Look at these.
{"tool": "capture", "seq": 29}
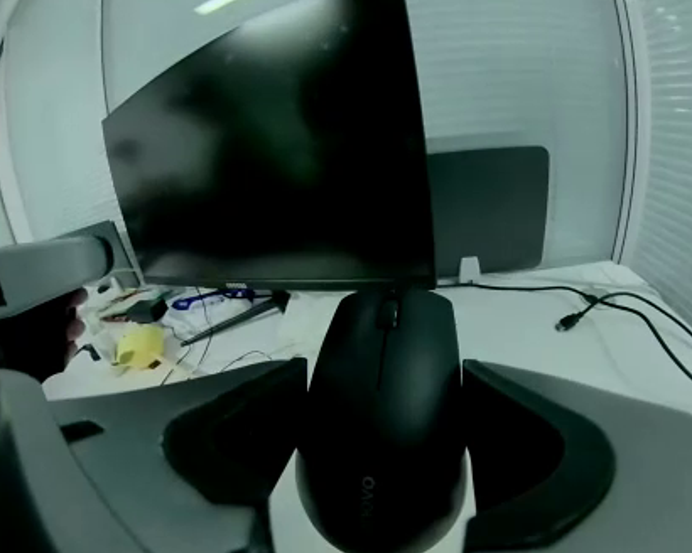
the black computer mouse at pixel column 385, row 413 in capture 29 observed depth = 9.3 cm
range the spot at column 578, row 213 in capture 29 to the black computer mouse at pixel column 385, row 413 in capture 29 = 57.2 cm
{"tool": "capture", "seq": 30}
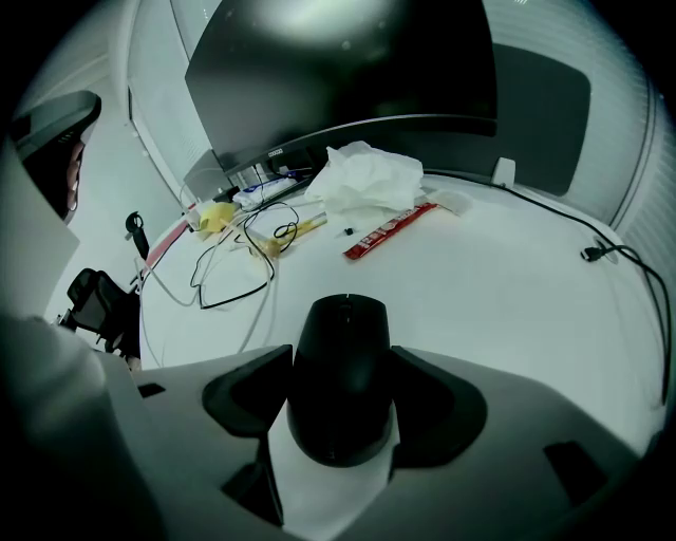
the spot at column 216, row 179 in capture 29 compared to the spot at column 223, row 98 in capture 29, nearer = The spot at column 223, row 98 in capture 29
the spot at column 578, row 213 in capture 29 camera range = 38.5 cm
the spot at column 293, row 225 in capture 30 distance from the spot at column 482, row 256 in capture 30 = 24.0 cm
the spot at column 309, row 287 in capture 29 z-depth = 36.4 cm
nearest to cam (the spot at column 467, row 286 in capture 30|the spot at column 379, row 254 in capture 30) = The spot at column 467, row 286 in capture 30
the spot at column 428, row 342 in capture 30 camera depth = 10.1 cm
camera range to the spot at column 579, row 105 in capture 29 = 28.6 cm
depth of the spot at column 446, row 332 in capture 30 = 10.2 cm
